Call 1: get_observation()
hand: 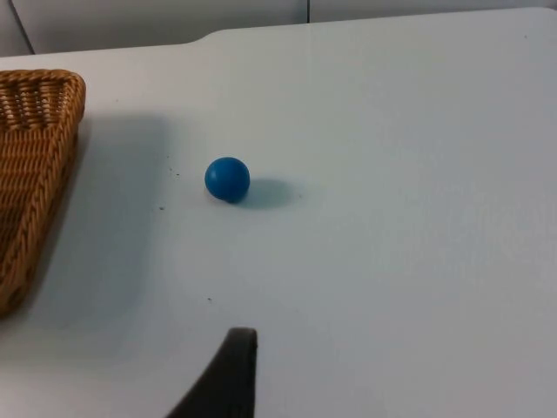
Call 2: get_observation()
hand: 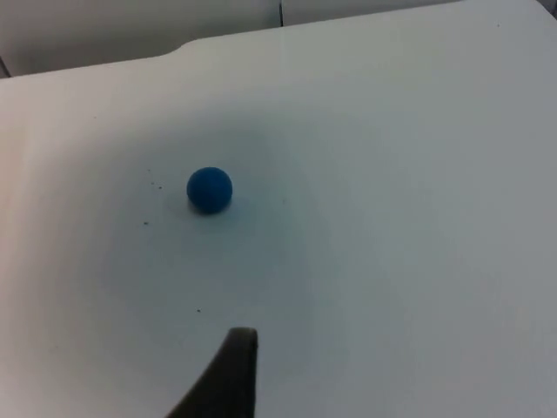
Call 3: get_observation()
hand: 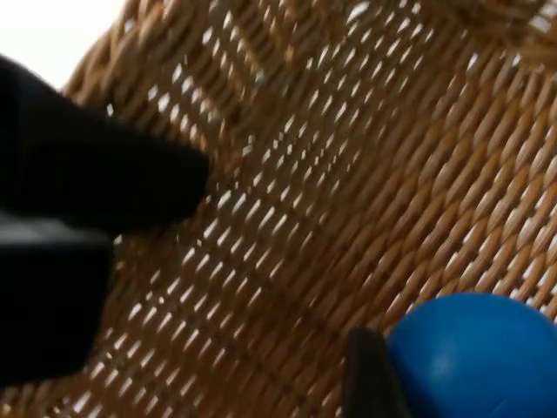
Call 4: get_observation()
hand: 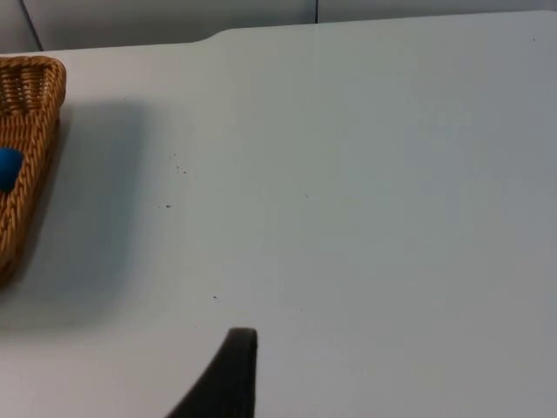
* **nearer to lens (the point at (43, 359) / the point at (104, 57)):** The point at (43, 359).
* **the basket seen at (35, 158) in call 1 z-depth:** 55.4 centimeters.
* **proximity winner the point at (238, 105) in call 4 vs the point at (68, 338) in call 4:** The point at (68, 338) in call 4.
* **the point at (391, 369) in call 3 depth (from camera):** 9.7 centimeters.
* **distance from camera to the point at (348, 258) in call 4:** 47.4 centimeters.
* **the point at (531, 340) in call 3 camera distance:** 10.4 centimeters.
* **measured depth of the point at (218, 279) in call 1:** 46.5 centimeters.
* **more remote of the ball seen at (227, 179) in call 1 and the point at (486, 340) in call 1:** The ball seen at (227, 179) in call 1.
